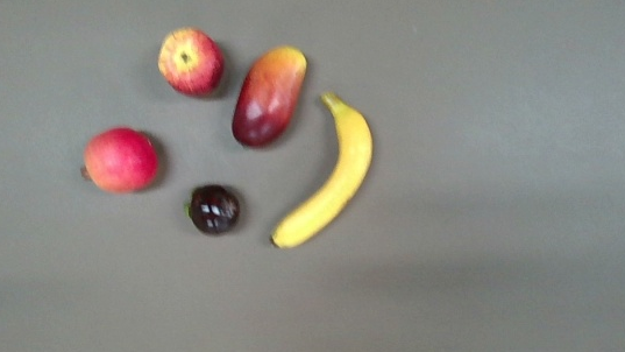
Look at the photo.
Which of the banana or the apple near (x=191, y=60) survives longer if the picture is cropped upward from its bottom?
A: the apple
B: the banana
A

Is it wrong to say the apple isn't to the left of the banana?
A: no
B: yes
B

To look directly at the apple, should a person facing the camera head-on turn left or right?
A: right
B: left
A

